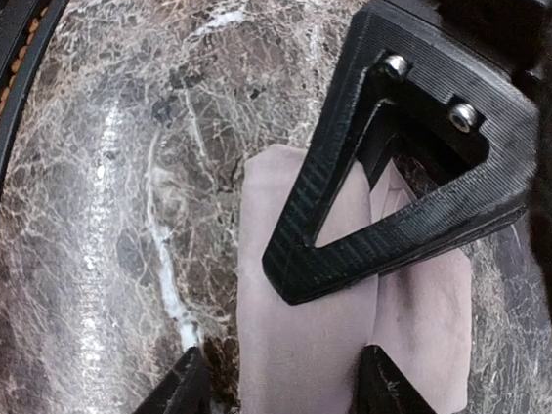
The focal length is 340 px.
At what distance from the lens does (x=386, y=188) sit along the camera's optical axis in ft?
0.43

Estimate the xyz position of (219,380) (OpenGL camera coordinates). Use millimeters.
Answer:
(-19, -58, -101)

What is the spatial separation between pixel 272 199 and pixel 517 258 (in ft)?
0.46

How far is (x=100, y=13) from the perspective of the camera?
125 mm

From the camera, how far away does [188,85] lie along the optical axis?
12.5 cm

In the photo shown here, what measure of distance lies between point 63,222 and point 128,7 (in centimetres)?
10.4

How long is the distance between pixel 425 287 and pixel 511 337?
73mm

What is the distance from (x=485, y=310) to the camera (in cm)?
13.2

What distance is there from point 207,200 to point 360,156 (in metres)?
0.05

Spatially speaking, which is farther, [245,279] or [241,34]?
[241,34]

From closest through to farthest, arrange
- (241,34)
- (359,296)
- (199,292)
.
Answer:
1. (359,296)
2. (199,292)
3. (241,34)

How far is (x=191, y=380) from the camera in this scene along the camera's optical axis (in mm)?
74

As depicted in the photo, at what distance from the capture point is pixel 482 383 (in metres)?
0.12

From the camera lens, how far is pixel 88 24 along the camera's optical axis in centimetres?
12.2

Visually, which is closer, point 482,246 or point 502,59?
point 502,59

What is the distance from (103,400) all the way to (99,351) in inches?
0.69

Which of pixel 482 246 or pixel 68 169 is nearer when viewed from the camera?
pixel 68 169

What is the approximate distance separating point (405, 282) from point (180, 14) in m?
0.15

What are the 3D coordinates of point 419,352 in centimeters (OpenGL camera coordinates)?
(5.3, -5.4, -10.9)

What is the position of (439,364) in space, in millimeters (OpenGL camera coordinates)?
(62, -60, -108)

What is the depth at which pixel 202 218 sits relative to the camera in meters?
0.11

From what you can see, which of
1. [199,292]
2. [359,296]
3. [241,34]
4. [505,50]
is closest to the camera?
[505,50]

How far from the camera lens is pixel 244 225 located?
0.10 m
